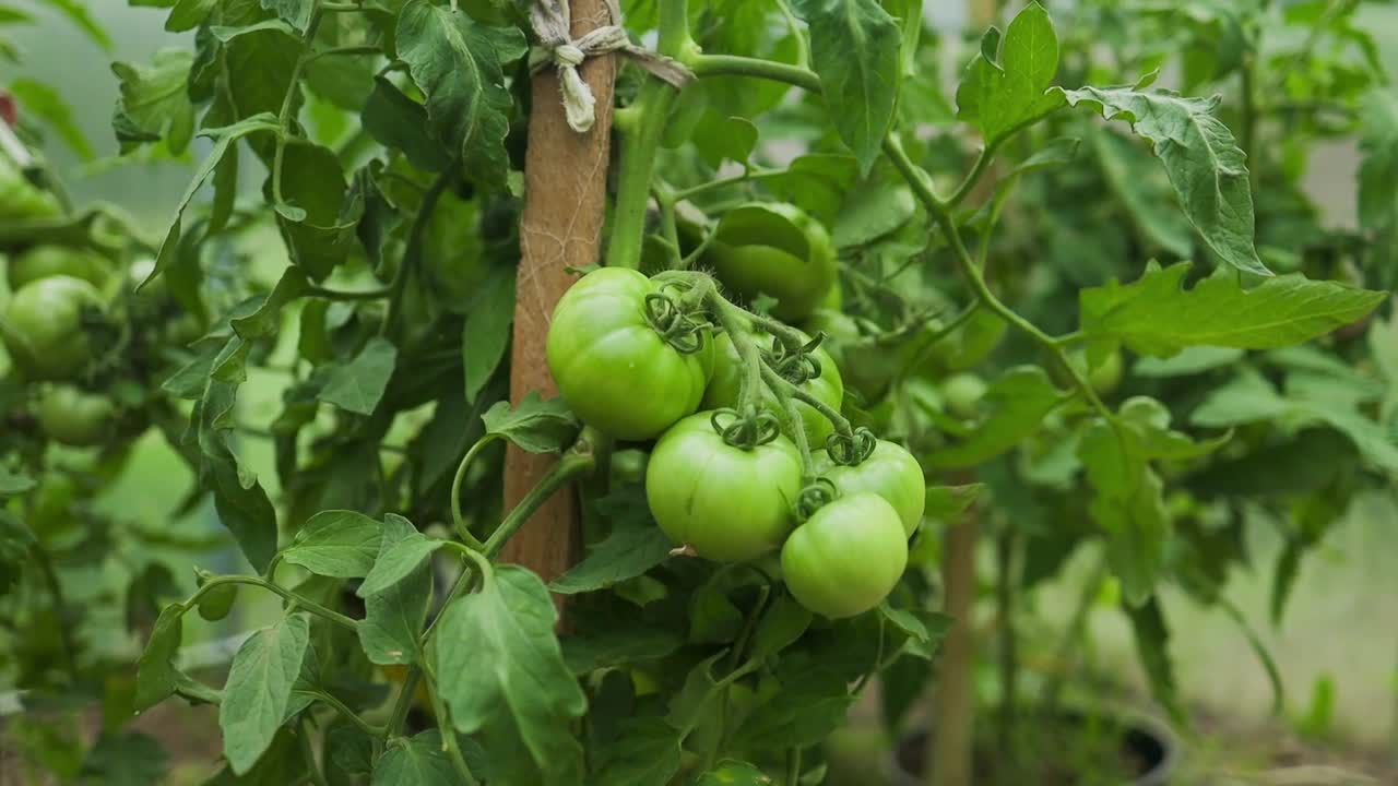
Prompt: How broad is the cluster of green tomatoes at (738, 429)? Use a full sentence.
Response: Edge to edge, the cluster of green tomatoes at (738, 429) spans 166 mm.

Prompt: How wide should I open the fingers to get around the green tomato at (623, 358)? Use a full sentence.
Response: The green tomato at (623, 358) is approximately 64 mm in width.

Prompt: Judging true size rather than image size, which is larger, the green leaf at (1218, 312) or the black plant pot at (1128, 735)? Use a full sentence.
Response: The bigger of the two, the green leaf at (1218, 312) or the black plant pot at (1128, 735), is the black plant pot.

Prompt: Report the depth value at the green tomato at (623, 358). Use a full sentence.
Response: The camera sees the green tomato at (623, 358) at a depth of 681 mm.

